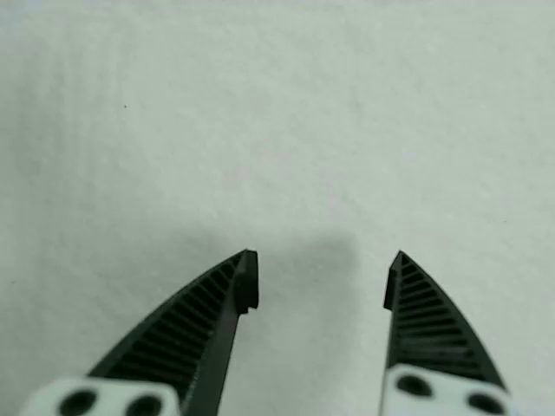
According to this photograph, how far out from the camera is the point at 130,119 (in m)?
0.156

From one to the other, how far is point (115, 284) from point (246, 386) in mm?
61

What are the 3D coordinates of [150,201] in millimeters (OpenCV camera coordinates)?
(-49, -3, 150)

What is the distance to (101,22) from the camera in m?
0.163

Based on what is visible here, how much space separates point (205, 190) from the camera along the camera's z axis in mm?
149

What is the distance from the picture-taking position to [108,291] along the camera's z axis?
5.78 inches

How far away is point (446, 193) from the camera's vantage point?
14.7cm

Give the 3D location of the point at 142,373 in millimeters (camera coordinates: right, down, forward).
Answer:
(-28, 34, 82)

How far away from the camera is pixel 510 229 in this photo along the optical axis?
0.472ft

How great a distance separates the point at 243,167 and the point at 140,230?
4.6 cm

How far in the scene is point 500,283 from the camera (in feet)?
0.463

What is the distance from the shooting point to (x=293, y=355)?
137 mm

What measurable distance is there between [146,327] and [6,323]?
0.091m

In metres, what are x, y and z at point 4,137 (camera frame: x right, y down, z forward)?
(-0.110, -0.029, 0.158)

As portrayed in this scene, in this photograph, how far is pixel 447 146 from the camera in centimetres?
15.0

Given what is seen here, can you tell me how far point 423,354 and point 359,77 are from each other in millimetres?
109

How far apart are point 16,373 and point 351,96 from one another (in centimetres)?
16.4

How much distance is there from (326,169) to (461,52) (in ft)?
0.234
